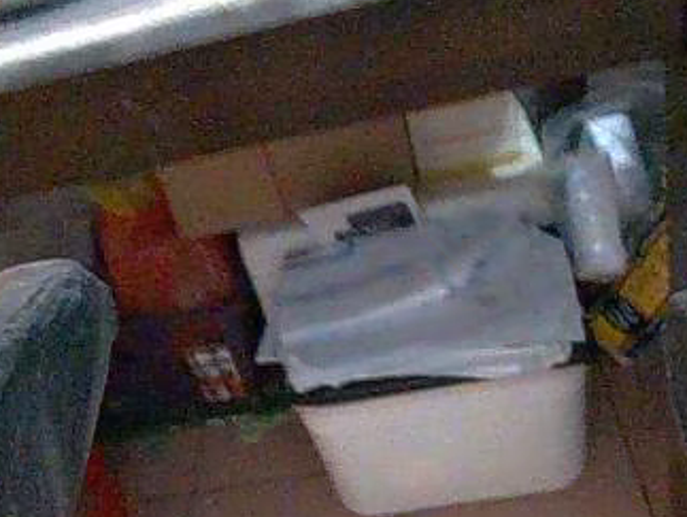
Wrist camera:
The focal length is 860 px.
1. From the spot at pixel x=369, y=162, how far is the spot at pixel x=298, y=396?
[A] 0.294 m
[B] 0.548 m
A
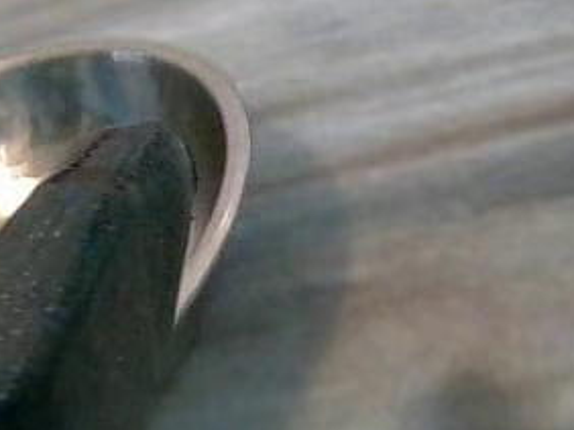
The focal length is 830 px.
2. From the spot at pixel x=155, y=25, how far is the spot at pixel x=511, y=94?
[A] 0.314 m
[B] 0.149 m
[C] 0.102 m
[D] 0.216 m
B
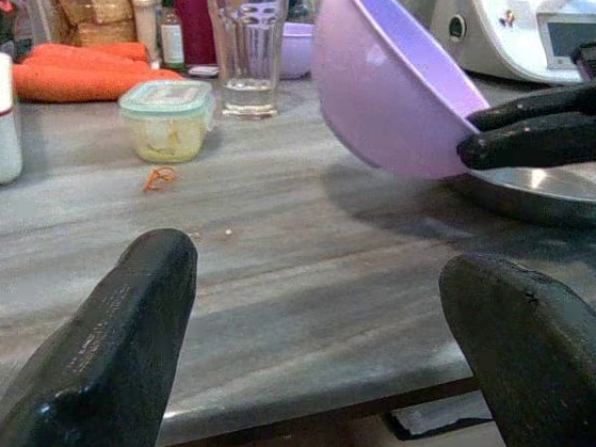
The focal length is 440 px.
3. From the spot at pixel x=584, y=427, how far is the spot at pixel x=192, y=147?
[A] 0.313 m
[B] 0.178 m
A
